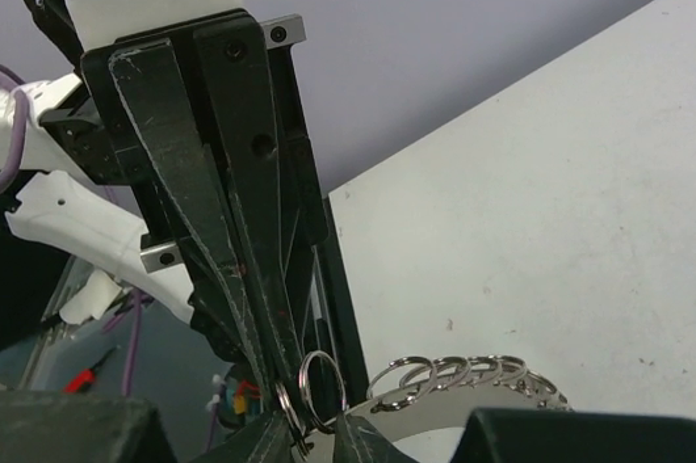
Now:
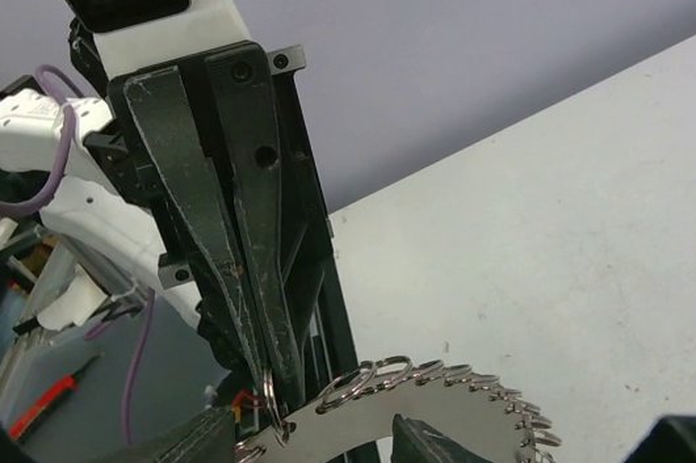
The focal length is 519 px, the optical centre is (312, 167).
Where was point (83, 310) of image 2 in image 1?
[100, 303]
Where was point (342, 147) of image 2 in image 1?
[339, 120]
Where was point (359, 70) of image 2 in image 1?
[348, 37]
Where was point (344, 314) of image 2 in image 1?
[347, 294]
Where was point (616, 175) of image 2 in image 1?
[629, 126]
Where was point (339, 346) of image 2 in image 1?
[342, 328]
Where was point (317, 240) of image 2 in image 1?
moved
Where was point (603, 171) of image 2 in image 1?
[615, 123]
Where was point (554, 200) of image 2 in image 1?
[563, 159]
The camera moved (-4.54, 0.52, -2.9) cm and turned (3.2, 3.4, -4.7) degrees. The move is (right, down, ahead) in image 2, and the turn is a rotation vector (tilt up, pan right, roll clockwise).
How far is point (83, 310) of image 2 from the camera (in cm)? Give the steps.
In image 1: (100, 303)
Lens distortion: small
With the camera's turn undone = (100, 303) rotated by (-3.2, -3.4, 4.7) degrees = (47, 319)
Shift in x = 47 - 83 = -36 px
Pixels from centre = 47 - 312 = -265 px
Depth = (focal length * move right - pixels from centre * move ahead) / shift = (519 * (-4.54) - (-265) * (-2.9)) / (-36) = (-2356.26 - 768.5) / (-36) = -3124.76 / (-36) = 86.8 cm
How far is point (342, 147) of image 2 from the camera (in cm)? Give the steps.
In image 1: (339, 120)
Lens distortion: small
With the camera's turn undone = (339, 120) rotated by (-3.2, -3.4, 4.7) degrees = (311, 150)
Shift in x = 311 - 342 = -31 px
Pixels from centre = 311 - 312 = -1 px
Depth = (focal length * move right - pixels from centre * move ahead) / shift = (519 * (-4.54) - (-1) * (-2.9)) / (-31) = (-2356.26 - 2.9) / (-31) = -2359.16 / (-31) = 76.1 cm
